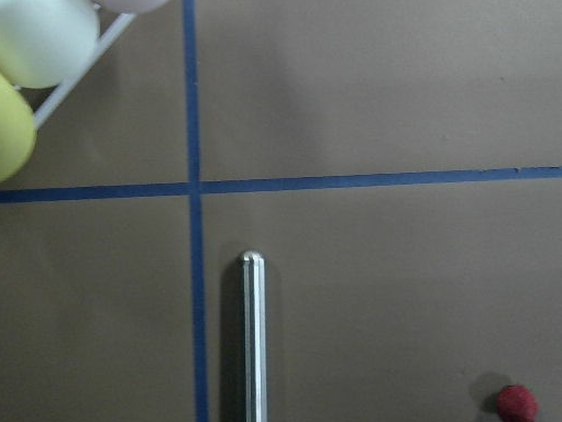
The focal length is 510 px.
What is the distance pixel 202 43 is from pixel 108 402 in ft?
0.941

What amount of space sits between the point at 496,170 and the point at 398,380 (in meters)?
0.188

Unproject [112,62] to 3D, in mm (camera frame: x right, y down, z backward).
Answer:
(-132, -117, -404)

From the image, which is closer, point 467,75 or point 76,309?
point 76,309

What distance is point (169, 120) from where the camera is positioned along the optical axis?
0.404 metres

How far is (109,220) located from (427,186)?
0.829ft

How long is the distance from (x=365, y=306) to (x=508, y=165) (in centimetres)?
16.6

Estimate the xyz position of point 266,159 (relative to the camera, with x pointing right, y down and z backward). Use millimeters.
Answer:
(-11, -41, -407)

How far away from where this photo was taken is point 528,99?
1.395 feet

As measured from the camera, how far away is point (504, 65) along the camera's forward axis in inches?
16.77

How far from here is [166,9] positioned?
410mm

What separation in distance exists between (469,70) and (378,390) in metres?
0.271

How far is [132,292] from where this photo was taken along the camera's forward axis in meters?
0.392

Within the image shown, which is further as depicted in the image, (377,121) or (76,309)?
(377,121)

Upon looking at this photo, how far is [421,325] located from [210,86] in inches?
10.01

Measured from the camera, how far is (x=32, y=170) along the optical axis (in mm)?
393

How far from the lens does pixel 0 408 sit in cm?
37.9

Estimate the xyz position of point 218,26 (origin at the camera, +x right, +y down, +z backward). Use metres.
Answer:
(-0.050, -0.148, -0.412)

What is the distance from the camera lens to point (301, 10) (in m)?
0.417

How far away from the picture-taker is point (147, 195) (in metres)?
0.398
